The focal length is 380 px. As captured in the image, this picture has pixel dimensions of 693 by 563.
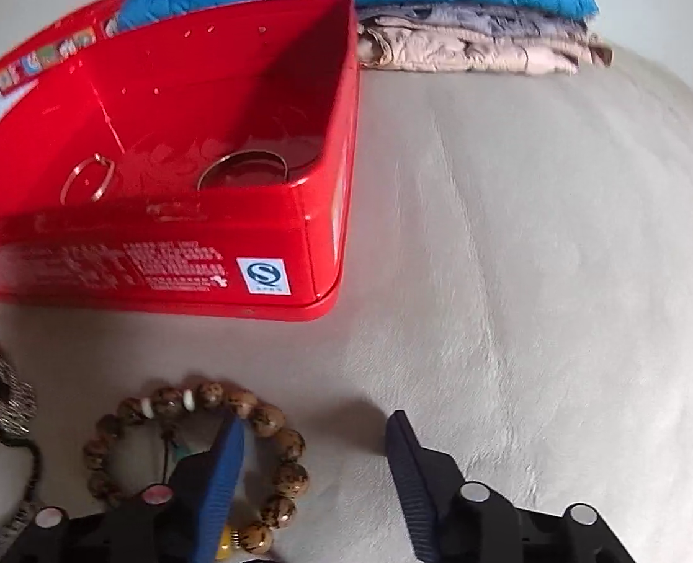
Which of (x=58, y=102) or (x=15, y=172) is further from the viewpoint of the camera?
(x=58, y=102)

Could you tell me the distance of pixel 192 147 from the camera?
0.730 feet

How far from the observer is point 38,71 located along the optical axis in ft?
1.078

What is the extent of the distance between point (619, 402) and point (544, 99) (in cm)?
24.5

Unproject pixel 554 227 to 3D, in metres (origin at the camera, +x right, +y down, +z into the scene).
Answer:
(0.107, -0.030, 0.175)

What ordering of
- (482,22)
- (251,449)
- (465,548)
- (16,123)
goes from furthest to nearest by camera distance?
(482,22), (16,123), (251,449), (465,548)

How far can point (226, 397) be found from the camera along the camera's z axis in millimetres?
123

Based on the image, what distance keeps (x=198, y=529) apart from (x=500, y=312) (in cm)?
13.3

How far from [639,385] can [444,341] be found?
3.74 inches

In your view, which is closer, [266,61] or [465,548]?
[465,548]

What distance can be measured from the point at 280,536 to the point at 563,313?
0.142m

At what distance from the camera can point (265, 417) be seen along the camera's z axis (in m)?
0.116

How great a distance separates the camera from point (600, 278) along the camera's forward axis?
15.8cm

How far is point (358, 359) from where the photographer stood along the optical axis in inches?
5.41

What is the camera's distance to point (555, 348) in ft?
0.451

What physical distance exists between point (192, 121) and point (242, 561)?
0.269 m

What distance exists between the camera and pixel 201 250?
114mm

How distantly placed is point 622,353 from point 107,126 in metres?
0.385

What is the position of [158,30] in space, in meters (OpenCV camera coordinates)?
(-0.146, -0.212, 0.235)

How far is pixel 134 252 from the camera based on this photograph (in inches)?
4.57

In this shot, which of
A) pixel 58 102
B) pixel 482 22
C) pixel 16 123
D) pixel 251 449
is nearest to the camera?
pixel 251 449

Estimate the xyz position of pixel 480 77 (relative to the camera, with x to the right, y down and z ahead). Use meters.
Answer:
(0.113, -0.170, 0.270)
